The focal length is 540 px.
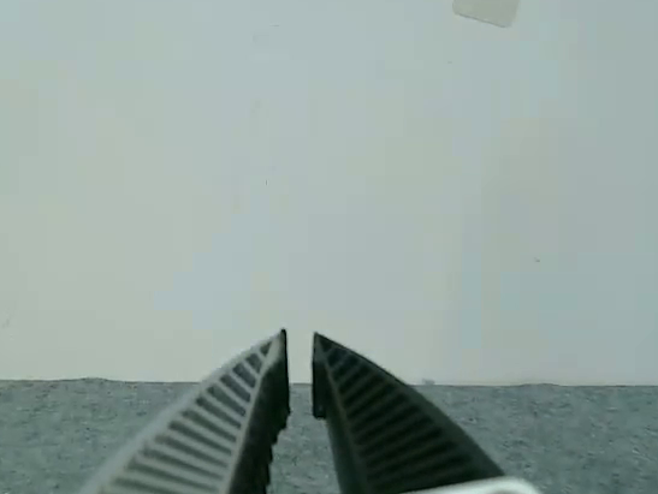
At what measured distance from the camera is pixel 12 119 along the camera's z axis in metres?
0.40

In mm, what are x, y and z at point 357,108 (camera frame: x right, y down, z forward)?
(22, -105, 414)

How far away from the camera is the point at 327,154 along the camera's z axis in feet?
1.39

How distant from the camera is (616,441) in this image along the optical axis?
376 millimetres

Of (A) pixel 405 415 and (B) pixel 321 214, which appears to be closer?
(A) pixel 405 415

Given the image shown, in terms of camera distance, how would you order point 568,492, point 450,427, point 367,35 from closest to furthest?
point 450,427 → point 568,492 → point 367,35

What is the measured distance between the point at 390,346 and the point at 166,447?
393mm

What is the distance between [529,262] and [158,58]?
13.10 inches

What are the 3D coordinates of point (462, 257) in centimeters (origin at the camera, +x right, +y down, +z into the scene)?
(11.2, 0.9, 45.2)

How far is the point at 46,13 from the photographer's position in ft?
1.26

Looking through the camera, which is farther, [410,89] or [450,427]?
[410,89]

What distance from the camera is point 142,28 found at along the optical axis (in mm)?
391

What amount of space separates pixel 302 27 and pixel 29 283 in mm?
284

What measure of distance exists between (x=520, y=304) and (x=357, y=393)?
0.40 metres

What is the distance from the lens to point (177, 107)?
40.6cm

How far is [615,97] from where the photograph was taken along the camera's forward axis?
0.41m

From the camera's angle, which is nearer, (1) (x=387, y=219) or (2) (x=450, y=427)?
(2) (x=450, y=427)

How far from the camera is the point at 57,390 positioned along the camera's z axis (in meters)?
0.39

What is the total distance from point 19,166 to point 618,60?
451 mm

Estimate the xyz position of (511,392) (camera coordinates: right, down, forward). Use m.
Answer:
(0.146, 0.116, 0.429)

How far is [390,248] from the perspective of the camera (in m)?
0.45

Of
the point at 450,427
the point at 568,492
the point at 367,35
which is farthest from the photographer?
the point at 367,35

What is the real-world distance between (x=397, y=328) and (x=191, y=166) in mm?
215
